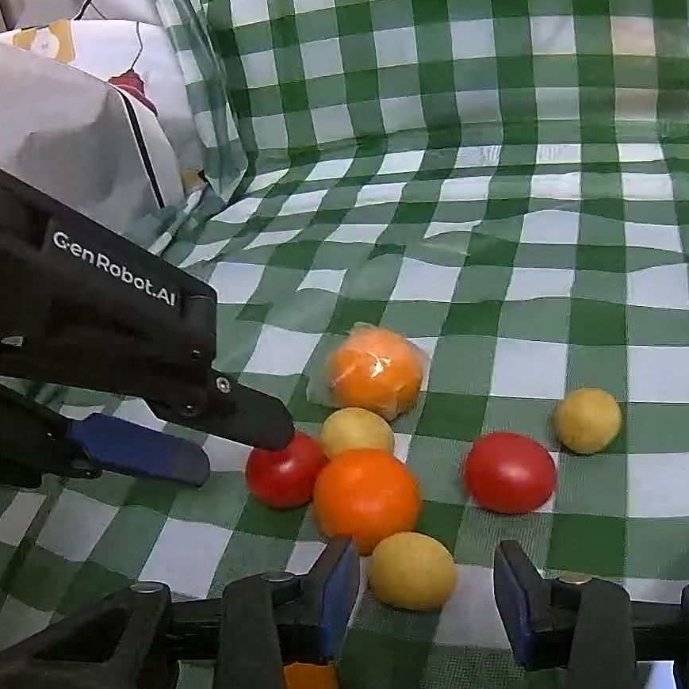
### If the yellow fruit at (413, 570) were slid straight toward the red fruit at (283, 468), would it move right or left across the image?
left

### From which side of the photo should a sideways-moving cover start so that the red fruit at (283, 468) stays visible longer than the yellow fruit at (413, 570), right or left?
right

